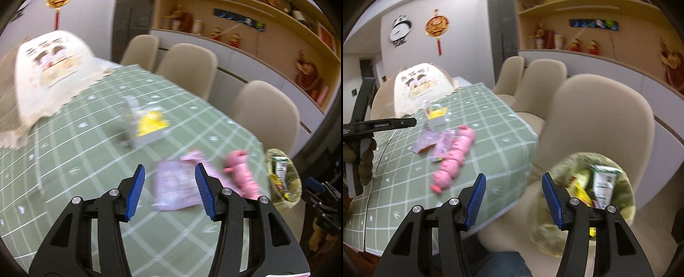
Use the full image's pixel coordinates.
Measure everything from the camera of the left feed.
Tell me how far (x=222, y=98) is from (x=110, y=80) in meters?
0.841

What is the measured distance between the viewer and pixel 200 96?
2.690 ft

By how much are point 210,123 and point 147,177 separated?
196mm

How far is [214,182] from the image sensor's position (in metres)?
0.088

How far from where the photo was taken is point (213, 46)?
0.765 meters

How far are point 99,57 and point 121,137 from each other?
6.410 ft

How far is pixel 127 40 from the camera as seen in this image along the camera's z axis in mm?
1236

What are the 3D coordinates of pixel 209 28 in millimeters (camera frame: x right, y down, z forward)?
(378, -1017, 880)

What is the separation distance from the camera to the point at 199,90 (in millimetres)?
807

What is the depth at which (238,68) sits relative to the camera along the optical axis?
73.9 centimetres

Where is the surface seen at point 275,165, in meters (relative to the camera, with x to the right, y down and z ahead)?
(0.388, 0.107, 0.354)

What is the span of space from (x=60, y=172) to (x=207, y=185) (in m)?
0.212

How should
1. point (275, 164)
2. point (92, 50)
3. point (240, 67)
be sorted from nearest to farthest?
point (275, 164), point (240, 67), point (92, 50)

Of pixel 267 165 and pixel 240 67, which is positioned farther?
pixel 240 67

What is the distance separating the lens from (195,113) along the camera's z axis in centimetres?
31.7

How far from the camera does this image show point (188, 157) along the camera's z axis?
0.210 metres
